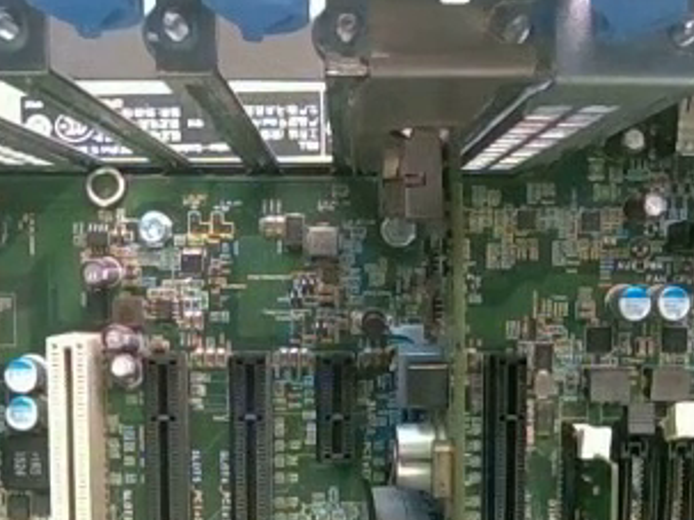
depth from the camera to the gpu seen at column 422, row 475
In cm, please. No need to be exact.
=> ~15 cm
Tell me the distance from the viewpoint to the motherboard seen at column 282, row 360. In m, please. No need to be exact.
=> ~0.22 m
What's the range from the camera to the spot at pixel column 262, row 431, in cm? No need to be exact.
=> ~22 cm
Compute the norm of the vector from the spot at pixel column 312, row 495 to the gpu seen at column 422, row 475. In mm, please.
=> ~72 mm
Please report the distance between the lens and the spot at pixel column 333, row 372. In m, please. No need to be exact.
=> ~0.22 m
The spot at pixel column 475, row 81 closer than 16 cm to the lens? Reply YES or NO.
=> YES
